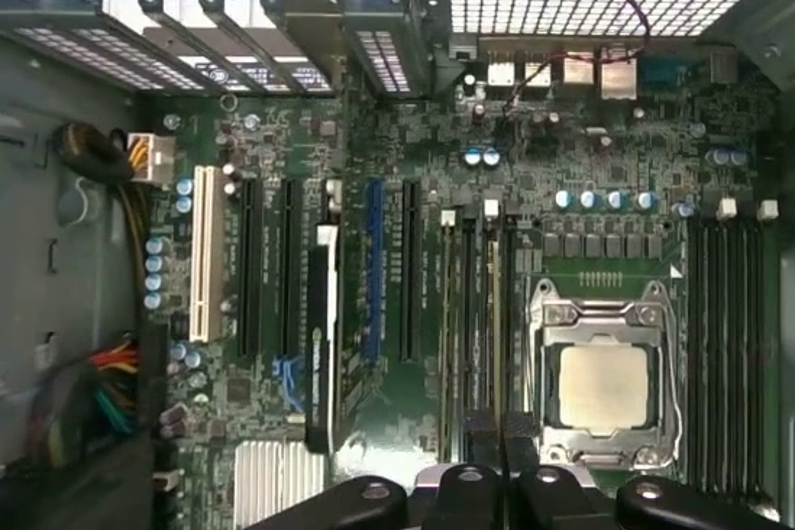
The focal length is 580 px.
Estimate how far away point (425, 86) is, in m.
0.276
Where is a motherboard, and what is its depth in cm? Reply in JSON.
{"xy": [378, 270], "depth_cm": 29.0}
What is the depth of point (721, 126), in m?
0.294
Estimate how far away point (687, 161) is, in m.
0.293
